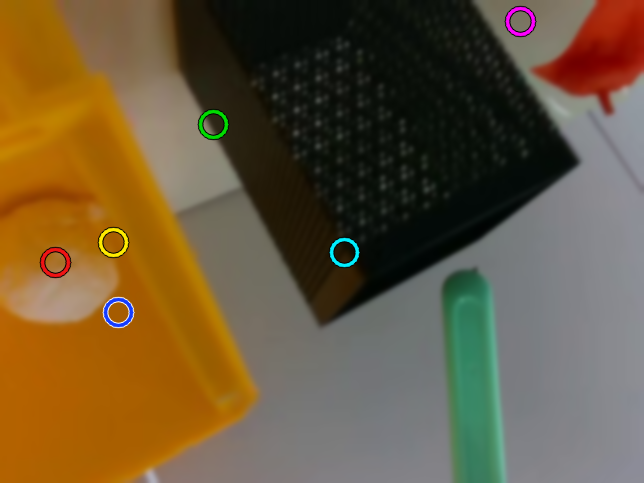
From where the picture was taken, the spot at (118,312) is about 30.0 centimetres away.
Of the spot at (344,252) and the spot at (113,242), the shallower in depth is the spot at (344,252).
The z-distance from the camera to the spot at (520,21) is 26.0 centimetres.
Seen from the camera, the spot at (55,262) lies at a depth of 24.3 centimetres.
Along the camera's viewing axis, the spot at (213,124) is 22.6 centimetres out.
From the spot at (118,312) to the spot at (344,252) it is 18.0 centimetres.
